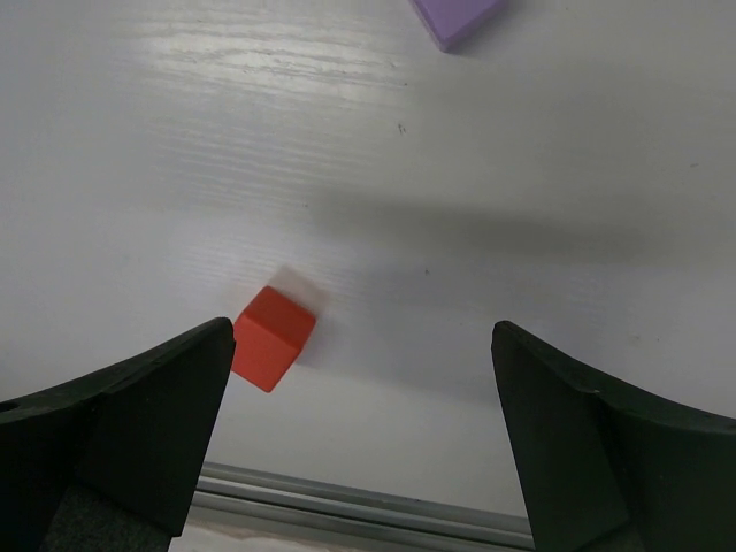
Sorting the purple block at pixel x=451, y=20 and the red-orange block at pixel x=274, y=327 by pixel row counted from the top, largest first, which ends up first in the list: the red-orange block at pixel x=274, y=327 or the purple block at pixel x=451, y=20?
the red-orange block
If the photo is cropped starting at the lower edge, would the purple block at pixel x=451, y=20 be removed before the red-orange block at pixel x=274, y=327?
no
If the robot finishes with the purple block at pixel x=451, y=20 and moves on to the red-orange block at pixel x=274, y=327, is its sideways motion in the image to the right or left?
left
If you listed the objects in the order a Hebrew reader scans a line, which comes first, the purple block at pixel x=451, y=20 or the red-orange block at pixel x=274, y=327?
the purple block
